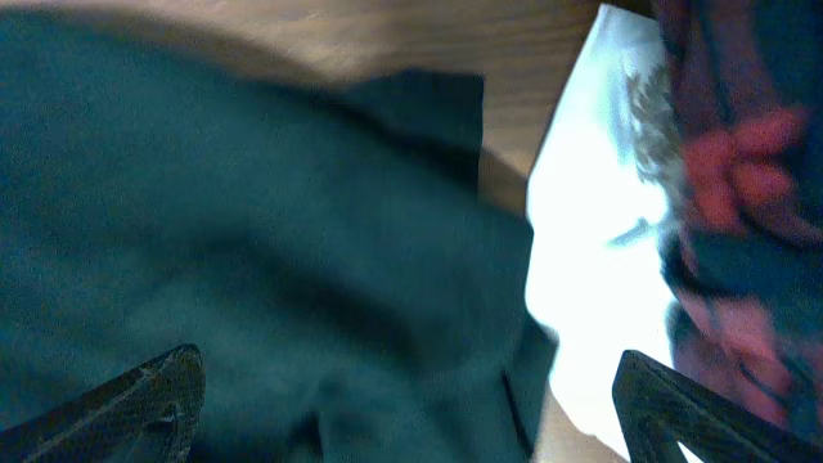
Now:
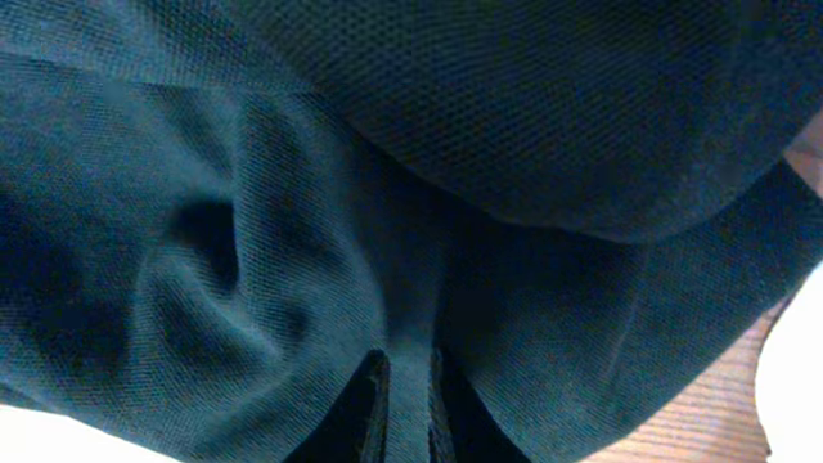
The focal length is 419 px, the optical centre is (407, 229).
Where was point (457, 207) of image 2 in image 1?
[326, 318]
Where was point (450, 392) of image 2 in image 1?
on the gripper
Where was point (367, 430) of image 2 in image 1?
on the gripper
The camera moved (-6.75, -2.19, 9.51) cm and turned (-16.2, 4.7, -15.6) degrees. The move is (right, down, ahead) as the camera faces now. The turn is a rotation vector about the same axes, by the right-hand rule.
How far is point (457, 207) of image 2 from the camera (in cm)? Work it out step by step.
Same point in image 1: (326, 318)
Lens distortion: small
With the camera's turn undone = (326, 318) rotated by (16.2, -4.7, 15.6) degrees = (286, 170)
Disparity in x = 286 - 457 = -171 px
Pixels from centre = 286 - 407 = -121 px
Depth = (focal length * move right - pixels from centre * move ahead) / disparity = (419 * (-6.75) - (-121) * 9.51) / (-171) = (-2828.25 - (-1150.71)) / (-171) = -1677.54 / (-171) = 9.8 cm
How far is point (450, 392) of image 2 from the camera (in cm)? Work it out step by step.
Same point in image 1: it moves with the camera, so can't triangulate
Depth ~ 7.1 cm
